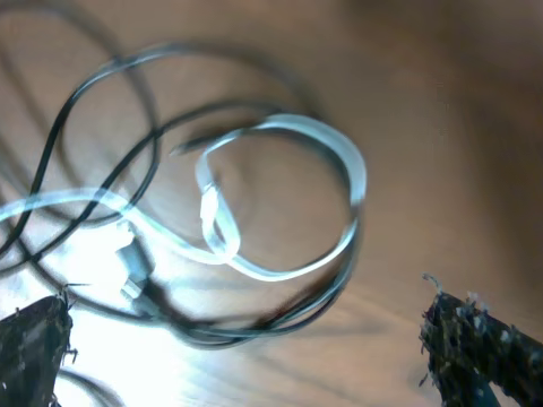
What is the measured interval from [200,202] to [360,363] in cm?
17.9

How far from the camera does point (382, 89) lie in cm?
27.1

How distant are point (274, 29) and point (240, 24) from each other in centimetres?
2.4

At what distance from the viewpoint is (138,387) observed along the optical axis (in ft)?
0.881

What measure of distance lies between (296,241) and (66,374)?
7.77 inches

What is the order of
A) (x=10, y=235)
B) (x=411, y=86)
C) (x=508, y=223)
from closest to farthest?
(x=10, y=235) → (x=411, y=86) → (x=508, y=223)

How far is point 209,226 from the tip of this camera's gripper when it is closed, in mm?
172

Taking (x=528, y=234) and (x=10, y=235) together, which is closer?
(x=10, y=235)

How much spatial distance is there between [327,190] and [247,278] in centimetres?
8.8

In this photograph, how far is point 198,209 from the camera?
259 mm

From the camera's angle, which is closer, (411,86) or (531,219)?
(411,86)

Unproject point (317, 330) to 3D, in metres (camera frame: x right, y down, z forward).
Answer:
(0.035, 0.098, 0.287)

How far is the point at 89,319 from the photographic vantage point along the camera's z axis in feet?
0.838

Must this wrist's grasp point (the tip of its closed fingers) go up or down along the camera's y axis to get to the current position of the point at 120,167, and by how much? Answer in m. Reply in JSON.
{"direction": "up", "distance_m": 0.059}

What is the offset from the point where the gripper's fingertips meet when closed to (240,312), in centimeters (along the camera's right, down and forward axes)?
(-1.5, 4.7, 18.0)

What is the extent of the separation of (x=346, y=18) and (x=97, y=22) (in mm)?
169

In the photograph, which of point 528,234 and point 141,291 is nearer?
point 141,291

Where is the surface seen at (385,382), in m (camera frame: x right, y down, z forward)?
(0.091, 0.144, 0.302)

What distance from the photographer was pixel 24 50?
0.226m

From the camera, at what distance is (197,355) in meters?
0.273

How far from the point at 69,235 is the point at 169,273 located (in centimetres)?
7.4

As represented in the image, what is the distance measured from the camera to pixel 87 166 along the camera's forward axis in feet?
0.794

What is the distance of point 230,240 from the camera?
0.871 feet

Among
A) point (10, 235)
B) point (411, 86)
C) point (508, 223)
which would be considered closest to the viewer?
point (10, 235)

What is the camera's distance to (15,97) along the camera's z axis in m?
0.228

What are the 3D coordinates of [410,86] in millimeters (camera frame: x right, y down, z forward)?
(100, -85, 274)

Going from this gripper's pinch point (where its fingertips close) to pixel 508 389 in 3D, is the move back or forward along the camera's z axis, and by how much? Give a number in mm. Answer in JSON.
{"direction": "back", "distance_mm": 28}
